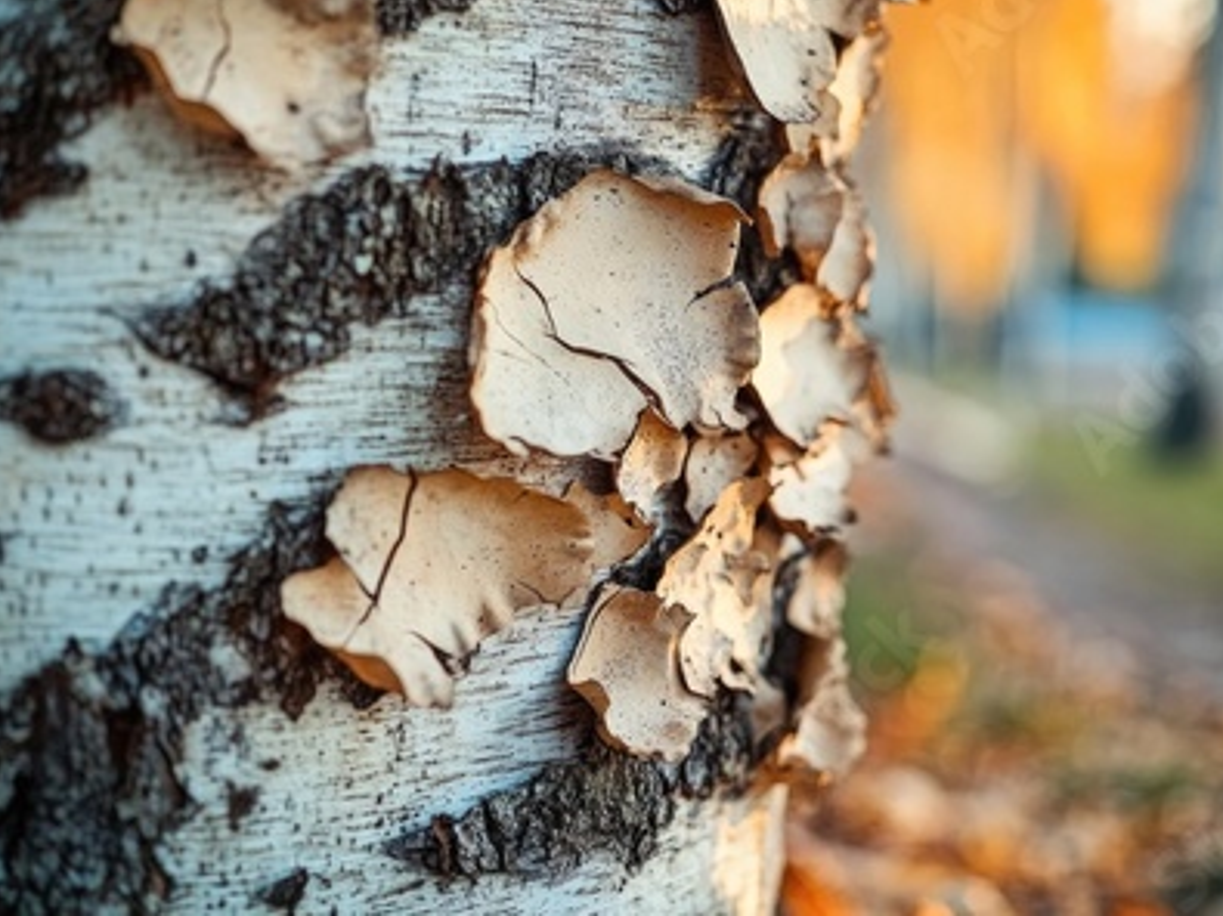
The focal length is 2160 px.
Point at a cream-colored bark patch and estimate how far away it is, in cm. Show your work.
Pixel: (435, 574)
Endpoints: (295, 620), (586, 521)
Size in the image = √((586 - 295)² + (620 - 521)²) = 307 px
True size ≈ 6.0 cm
Depth = focal length · true size / size in the image = 2160 · 6.0 / 307 = 42.2 cm
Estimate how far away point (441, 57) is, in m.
0.423
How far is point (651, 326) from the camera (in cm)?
43.5
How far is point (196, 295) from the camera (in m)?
0.412
